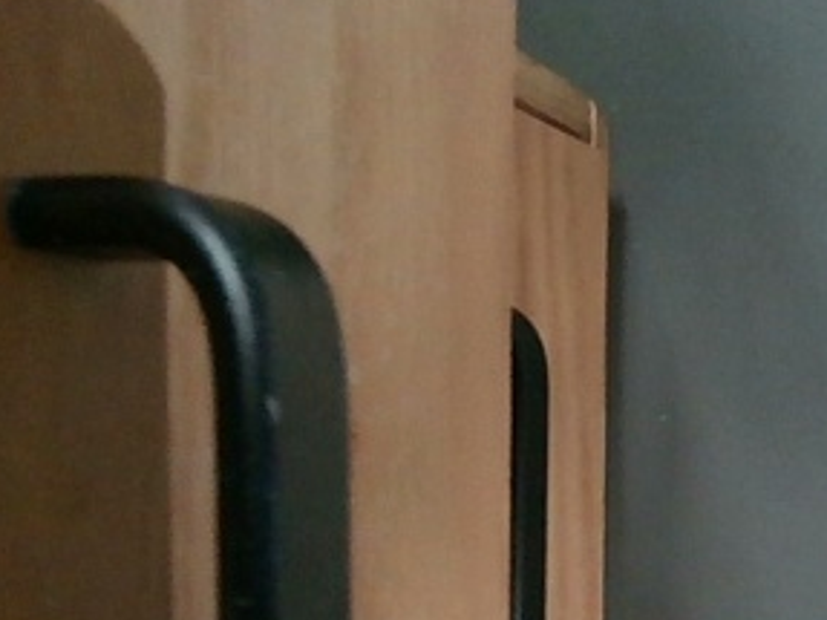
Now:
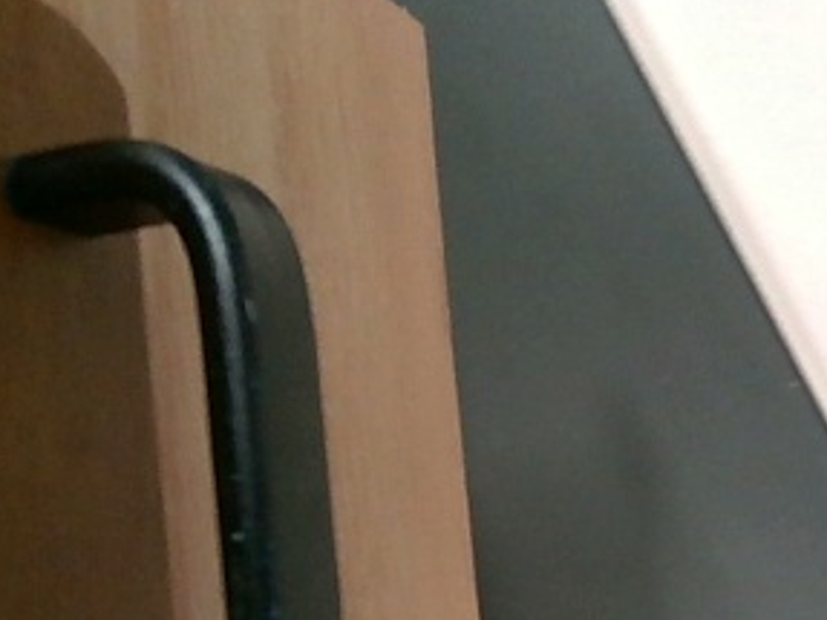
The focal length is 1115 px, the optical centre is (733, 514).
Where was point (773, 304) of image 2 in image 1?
out of view
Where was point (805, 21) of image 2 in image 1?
out of view
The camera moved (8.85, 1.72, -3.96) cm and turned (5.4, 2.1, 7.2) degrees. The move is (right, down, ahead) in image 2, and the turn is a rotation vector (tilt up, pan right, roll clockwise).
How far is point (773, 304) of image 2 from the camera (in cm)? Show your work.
Match in image 1: out of view, so can't triangulate
Estimated depth: about 38.3 cm
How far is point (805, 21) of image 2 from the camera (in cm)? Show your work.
Match in image 1: out of view, so can't triangulate
Estimated depth: about 37.7 cm
